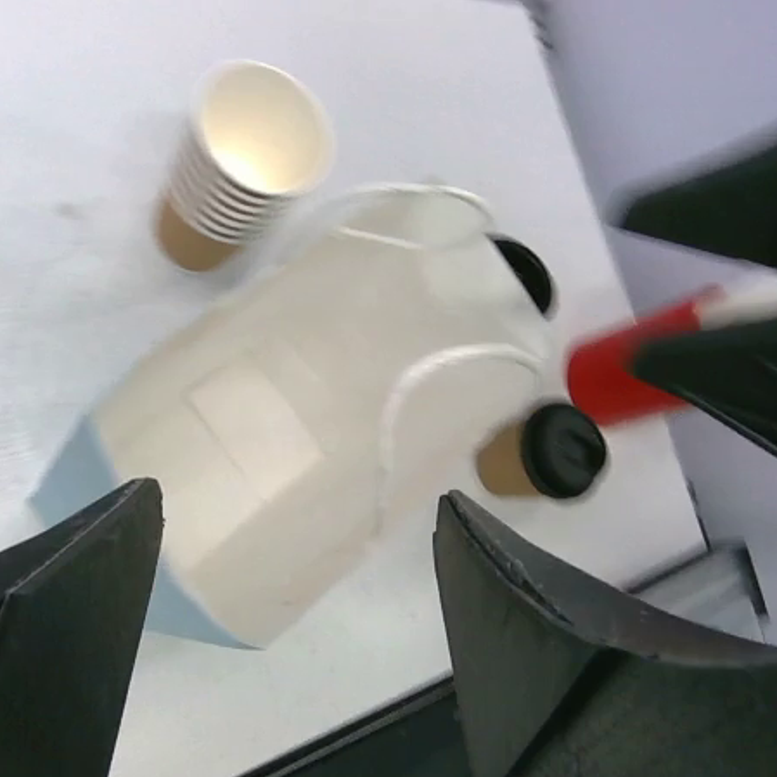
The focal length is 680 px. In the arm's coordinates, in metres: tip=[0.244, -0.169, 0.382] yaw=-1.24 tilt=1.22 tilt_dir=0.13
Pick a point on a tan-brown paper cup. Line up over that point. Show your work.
Tan-brown paper cup: pixel (255, 153)
Spot straight below the gripper: (59, 575)
Offset right in the image: about 0.087 m
Offset up in the image: about 0.295 m
Image right, in the arm's axes = (cos(yaw), sin(yaw)) = (cos(-1.24), sin(-1.24)) = (0.325, -0.946)
Image up, in the arm's axes = (-sin(yaw), cos(yaw)) = (0.946, 0.325)
Move = offset right * image right + offset up * image up = 0.087 * (0.325, -0.946) + 0.295 * (0.946, 0.325) = (0.307, 0.014) m
New position = tip + move = (0.244, -0.169) + (0.307, 0.014) = (0.551, -0.155) m
Distance to move = sqrt(0.307^2 + 0.014^2) = 0.307 m
Lined up before moving (within 0.02 m)? 0.307 >= 0.02, so no
